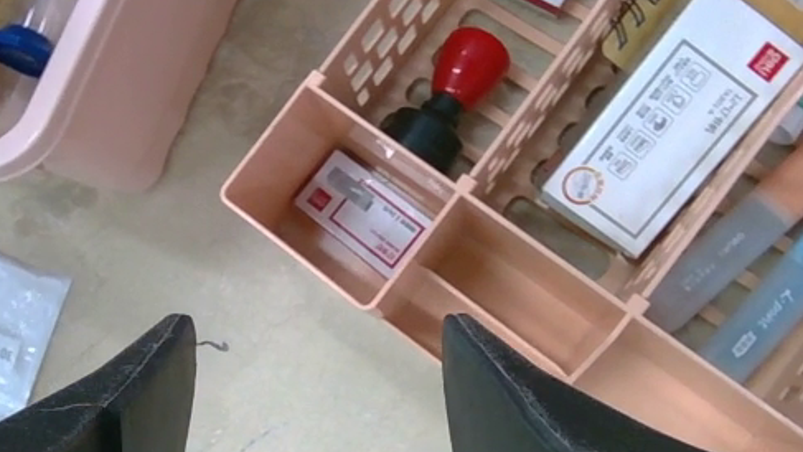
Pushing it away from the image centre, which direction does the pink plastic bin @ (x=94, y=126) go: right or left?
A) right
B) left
B
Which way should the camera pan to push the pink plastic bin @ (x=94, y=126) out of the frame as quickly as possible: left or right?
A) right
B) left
A
